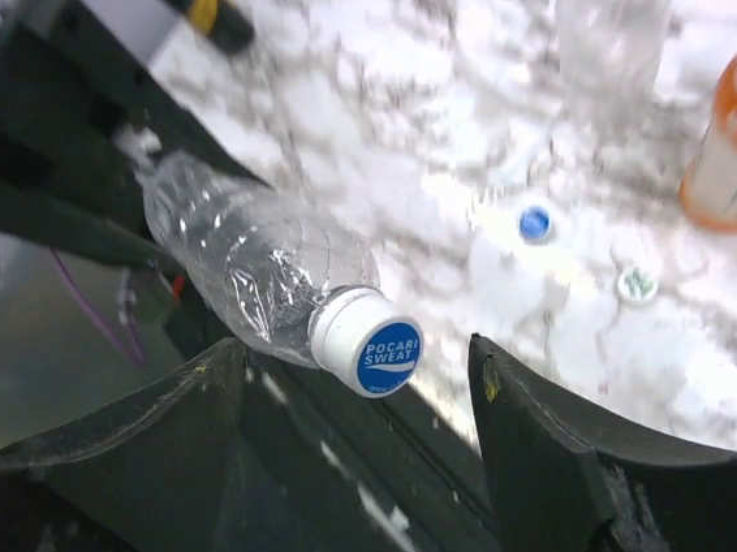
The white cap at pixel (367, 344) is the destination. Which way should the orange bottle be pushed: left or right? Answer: left
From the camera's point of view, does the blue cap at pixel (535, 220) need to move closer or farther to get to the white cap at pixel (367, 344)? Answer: closer
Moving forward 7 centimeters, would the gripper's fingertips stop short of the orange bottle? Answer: yes
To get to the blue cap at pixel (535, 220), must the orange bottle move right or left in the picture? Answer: left
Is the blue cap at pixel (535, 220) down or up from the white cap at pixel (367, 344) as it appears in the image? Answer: up
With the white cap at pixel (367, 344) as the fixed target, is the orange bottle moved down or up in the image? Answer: down
